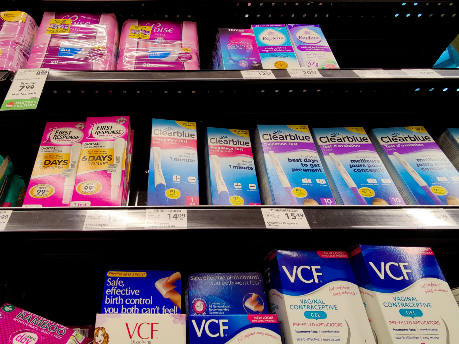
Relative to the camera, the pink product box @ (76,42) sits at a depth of 0.881 metres.
